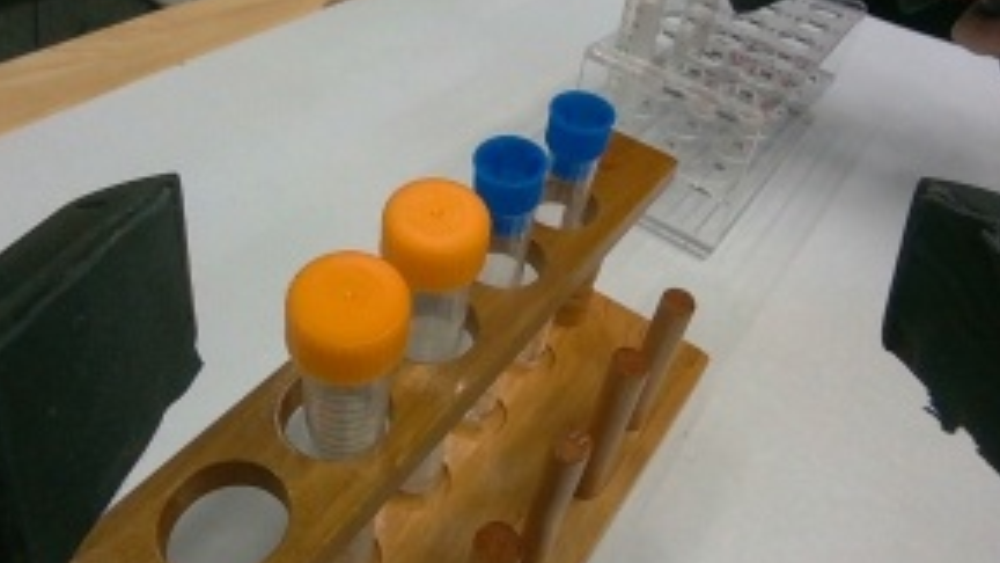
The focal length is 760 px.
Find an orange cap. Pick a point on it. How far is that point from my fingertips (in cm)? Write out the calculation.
Where the fingertips would meet: pixel (533, 231), depth ≈ 11.4 cm
Orange cap: pixel (348, 300), depth ≈ 12.4 cm
Ahead = object depth - fingertip depth = 12.4 - 11.4 = 1.0 cm
Right of the fingertips ≈ -2.9 cm
Down from the fingertips ≈ 1.2 cm
Total distance = √(ahead² + right² + down²) = √(1.0² + (-2.9)² + 1.2²) = 3.3 cm
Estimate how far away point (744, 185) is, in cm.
37.4
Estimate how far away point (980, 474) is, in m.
0.256
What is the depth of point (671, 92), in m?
0.305
